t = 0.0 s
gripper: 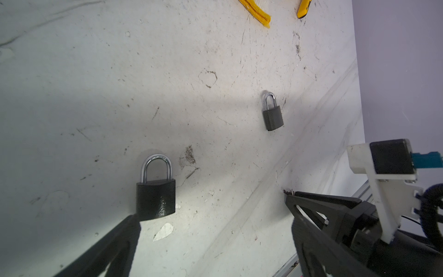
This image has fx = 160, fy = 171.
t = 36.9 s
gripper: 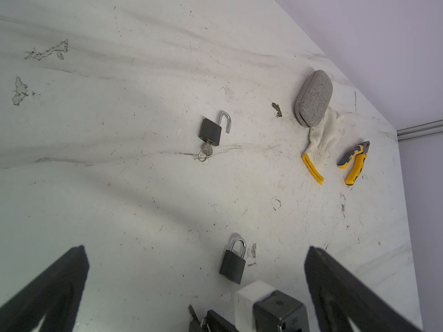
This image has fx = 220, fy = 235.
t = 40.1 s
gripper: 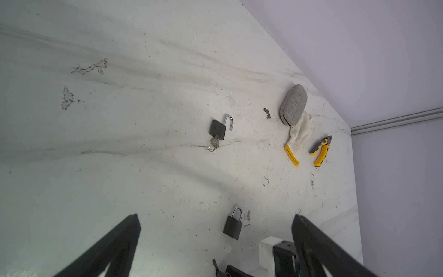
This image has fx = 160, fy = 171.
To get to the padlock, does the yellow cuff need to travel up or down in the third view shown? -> down
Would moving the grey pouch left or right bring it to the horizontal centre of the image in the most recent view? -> left
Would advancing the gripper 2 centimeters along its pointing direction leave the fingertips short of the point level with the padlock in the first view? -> yep
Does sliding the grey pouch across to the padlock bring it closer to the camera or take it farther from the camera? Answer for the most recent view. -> closer
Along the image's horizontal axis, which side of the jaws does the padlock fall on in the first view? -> left
